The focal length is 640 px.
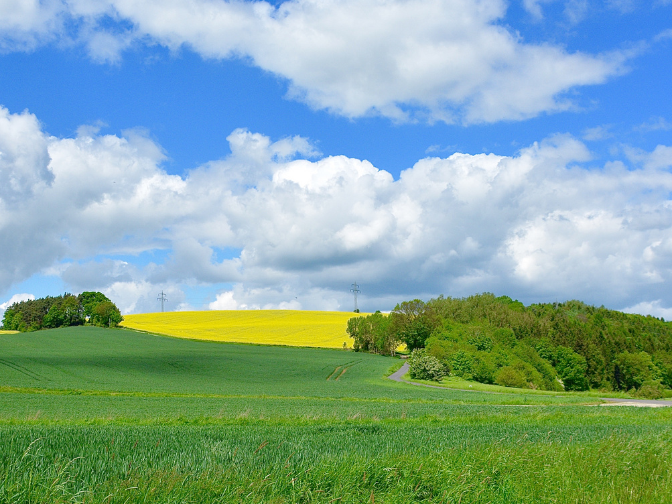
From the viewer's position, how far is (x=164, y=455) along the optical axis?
13.1 m

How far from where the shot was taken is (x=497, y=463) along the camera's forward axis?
12113 mm

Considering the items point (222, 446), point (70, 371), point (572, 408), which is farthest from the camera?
point (70, 371)

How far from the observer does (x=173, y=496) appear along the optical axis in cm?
755

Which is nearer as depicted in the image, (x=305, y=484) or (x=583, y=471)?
(x=305, y=484)

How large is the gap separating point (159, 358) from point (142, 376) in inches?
608

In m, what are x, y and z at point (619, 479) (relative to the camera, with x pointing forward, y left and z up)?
(12.56, -5.46, -4.42)

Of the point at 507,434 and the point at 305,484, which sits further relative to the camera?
the point at 507,434

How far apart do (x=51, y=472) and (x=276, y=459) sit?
4.36m

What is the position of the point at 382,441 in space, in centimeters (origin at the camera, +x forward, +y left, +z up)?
(1806, -129, -535)

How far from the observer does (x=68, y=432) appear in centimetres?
1871

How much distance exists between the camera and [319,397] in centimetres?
5501

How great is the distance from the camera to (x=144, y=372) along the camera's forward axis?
6781cm

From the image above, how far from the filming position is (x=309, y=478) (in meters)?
9.92

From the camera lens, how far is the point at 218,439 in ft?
57.7

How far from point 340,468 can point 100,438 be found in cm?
893

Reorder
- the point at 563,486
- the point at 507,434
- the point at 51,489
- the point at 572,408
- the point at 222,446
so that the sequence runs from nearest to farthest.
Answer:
the point at 51,489
the point at 563,486
the point at 222,446
the point at 507,434
the point at 572,408

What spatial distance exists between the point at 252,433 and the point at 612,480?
39.8ft

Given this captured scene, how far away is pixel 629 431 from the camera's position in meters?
24.3

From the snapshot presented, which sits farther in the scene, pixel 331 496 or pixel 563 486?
pixel 563 486

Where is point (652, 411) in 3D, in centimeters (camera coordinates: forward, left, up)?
(4175, -2030, -1034)

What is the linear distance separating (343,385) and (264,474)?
57361 millimetres

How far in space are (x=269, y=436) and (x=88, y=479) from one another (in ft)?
34.2
